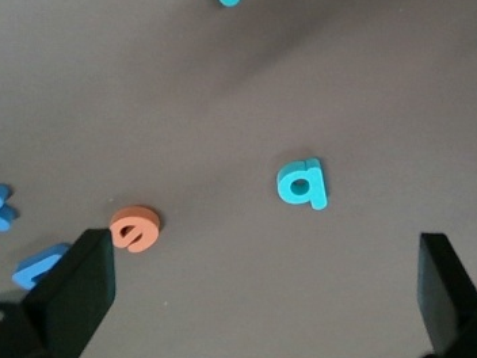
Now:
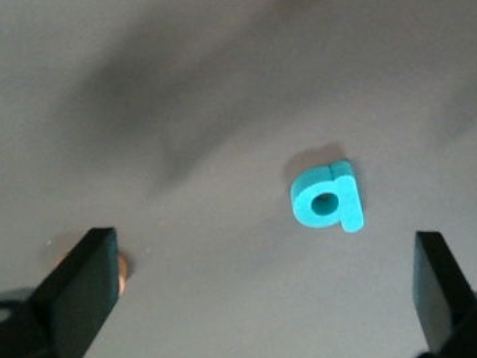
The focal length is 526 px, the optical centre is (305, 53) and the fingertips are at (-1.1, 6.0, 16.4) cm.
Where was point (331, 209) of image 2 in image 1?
[304, 191]
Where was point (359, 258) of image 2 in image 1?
[323, 229]
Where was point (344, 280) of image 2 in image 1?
[312, 246]
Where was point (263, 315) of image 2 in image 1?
[252, 269]
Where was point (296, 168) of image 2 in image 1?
[281, 161]
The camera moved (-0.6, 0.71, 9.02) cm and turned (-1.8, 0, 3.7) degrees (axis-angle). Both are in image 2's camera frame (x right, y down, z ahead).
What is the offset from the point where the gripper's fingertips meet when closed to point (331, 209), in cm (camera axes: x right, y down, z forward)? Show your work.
In image 1: (304, 191)
Lens distortion: small
Corrected for the turn = (304, 191) rotated by (1.8, 0, -3.7) degrees = (312, 173)
Disparity in y = 173 − 209 = -36 px
Pixels from centre = 173 − 53 = 120 px
Depth = (focal length × move down − pixels from centre × move ahead) / disparity = (526 × 0.71 − 120 × 9.02) / (-36) = (373.46 − 1082.4) / (-36) = -708.94 / (-36) = 19.7 cm
Right of the camera = (x − centre x) × depth / focal length = (331 − 305) × 19.7 / 526 = 1.0 cm
Down from the camera = (y − centre y) × depth / focal length = (209 − 53) × 19.7 / 526 = 5.8 cm
From the fingertips = (right, down, depth) − fingertips = (1.0, 5.8, 19.7) − (-1.1, 6.0, 16.4) = (2.1, -0.2, 3.3) cm
Would closing now pinch that exact spot? no
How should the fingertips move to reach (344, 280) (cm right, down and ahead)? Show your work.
In image 1: (312, 246)
Lens distortion: small
Corrected for the turn = (312, 246) rotated by (1.8, 0, -3.7) degrees = (324, 227)
Disparity in y = 227 − 280 = -53 px
Pixels from centre = 227 − 53 = 174 px
Depth = (focal length × move down − pixels from centre × move ahead) / disparity = (526 × 0.71 − 174 × 9.02) / (-53) = (373.46 − 1569.48) / (-53) = -1196.02 / (-53) = 22.6 cm
Right of the camera = (x − centre x) × depth / focal length = (344 − 305) × 22.6 / 526 = 1.7 cm
Down from the camera = (y − centre y) × depth / focal length = (280 − 53) × 22.6 / 526 = 9.8 cm
From the fingertips = (right, down, depth) − fingertips = (1.7, 9.8, 22.6) − (-1.1, 6.0, 16.4) = (2.8, 3.8, 6.2) cm
Would closing now pinch that exact spot? no
